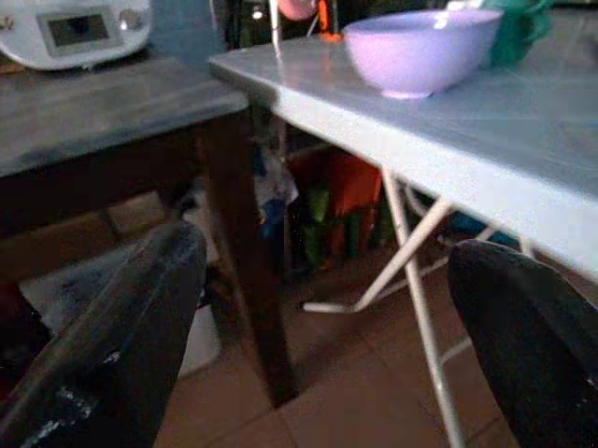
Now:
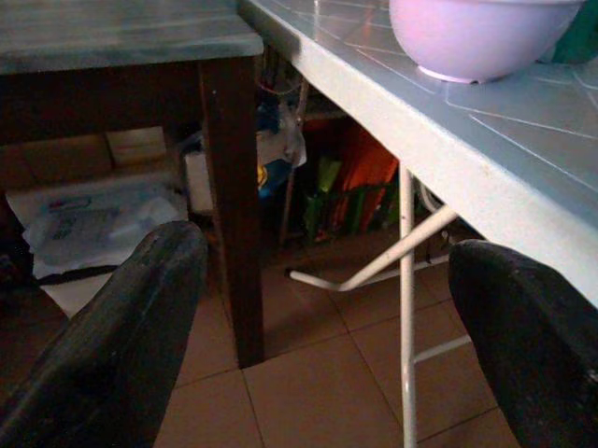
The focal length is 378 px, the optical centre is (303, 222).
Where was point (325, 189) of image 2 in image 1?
[320, 219]
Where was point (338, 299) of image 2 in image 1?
[354, 321]
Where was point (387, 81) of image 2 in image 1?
[360, 108]
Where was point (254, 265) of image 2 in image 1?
[271, 300]
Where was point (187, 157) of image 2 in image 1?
[185, 214]
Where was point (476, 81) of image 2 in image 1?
[432, 94]
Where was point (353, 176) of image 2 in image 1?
[342, 203]
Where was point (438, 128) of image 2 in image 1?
[412, 136]
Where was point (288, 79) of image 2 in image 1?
[265, 127]
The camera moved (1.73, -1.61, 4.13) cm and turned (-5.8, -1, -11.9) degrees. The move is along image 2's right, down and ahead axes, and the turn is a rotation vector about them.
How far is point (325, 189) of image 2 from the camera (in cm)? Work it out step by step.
In image 1: (320, 219)
Lens distortion: small
Without the rotation = (320, 219) rotated by (5.8, 1, 11.9) degrees = (331, 185)
Disparity in x = 331 − 325 = 6 px, too small to triangulate
Depth ≈ 96.8 cm
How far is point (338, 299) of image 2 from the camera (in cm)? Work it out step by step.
In image 1: (354, 321)
Lens distortion: small
Without the rotation = (354, 321) rotated by (5.8, 1, 11.9) degrees = (342, 290)
Disparity in y = 290 − 299 = -9 px, too small to triangulate
Depth ≈ 100.0 cm
